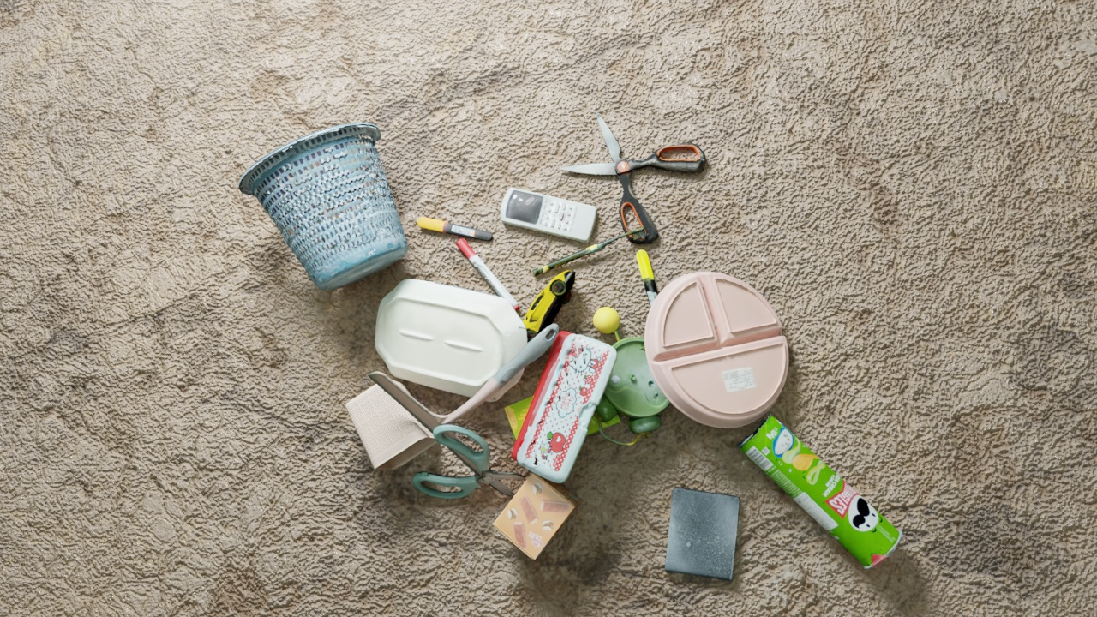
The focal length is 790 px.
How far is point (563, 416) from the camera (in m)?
1.059
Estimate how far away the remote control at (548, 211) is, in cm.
123.2
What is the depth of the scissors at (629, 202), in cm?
122.3
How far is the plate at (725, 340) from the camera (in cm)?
111.0
